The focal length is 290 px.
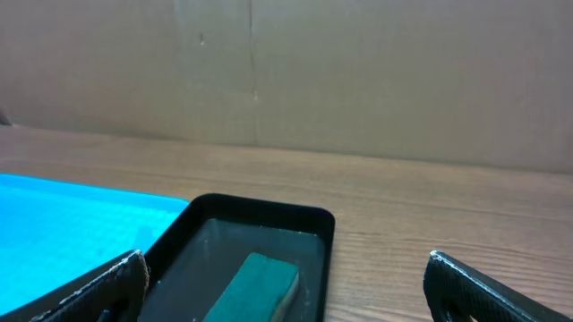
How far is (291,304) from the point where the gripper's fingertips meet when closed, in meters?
0.218

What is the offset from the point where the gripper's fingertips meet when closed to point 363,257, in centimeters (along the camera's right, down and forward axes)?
(9.7, 8.2, 25.4)

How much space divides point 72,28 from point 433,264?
799 mm

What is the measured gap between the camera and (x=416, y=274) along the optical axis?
325 mm

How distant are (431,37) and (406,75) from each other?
73 millimetres

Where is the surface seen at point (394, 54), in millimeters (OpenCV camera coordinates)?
(200, -191, 522)

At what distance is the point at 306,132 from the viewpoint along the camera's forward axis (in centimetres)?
62.7

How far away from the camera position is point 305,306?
284 mm

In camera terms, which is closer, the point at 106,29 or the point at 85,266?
the point at 85,266

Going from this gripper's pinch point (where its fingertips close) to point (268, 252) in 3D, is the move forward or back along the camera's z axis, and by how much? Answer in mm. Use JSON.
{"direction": "forward", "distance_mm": 255}

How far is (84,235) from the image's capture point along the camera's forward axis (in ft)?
1.224

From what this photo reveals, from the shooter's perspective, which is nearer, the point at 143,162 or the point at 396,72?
the point at 396,72

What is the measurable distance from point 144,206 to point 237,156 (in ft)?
0.729

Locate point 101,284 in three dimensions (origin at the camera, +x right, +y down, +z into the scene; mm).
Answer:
(-46, 32, 73)

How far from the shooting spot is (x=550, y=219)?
1.378ft

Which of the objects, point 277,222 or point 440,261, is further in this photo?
point 277,222

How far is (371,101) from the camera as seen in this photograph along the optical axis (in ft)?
1.871

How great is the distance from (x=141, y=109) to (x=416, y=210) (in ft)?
2.033

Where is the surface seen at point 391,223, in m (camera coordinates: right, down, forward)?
(0.152, 0.089, 0.408)

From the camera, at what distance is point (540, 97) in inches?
20.07

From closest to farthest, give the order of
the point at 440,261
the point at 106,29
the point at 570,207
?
the point at 440,261, the point at 570,207, the point at 106,29

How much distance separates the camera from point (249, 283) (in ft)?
0.903

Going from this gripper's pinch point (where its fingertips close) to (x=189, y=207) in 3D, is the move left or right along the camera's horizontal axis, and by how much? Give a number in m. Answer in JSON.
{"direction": "left", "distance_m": 0.120}

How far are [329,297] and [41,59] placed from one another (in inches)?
32.29

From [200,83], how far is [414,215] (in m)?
0.485

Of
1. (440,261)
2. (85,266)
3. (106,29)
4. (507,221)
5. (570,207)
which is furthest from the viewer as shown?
(106,29)

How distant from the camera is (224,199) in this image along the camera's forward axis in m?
0.392
